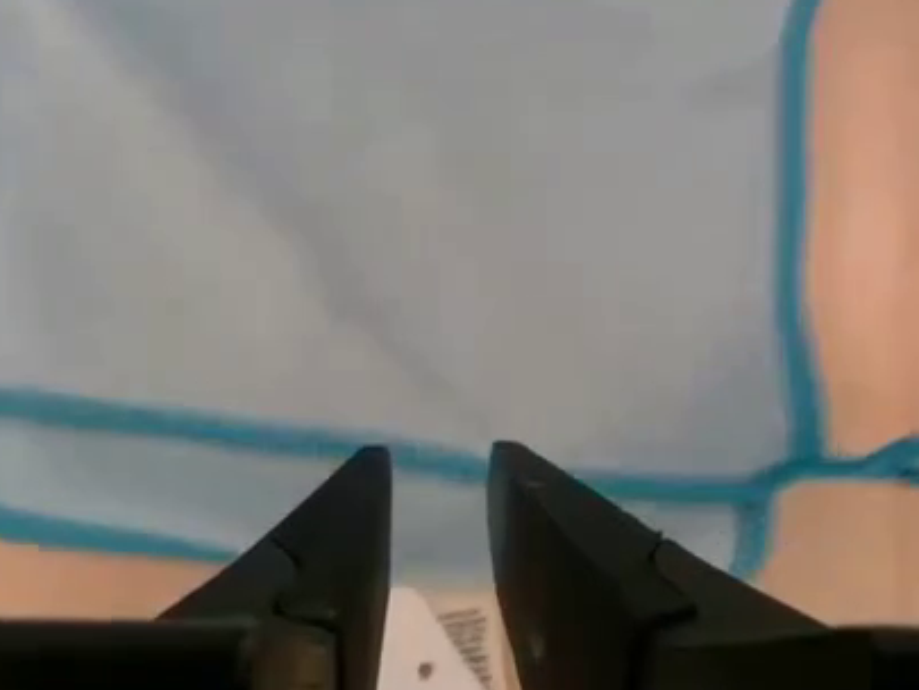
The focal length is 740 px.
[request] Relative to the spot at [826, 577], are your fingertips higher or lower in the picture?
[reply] higher
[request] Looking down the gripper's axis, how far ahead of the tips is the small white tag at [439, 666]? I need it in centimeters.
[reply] 2.0 cm
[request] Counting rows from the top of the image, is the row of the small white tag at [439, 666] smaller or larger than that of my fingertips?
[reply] larger
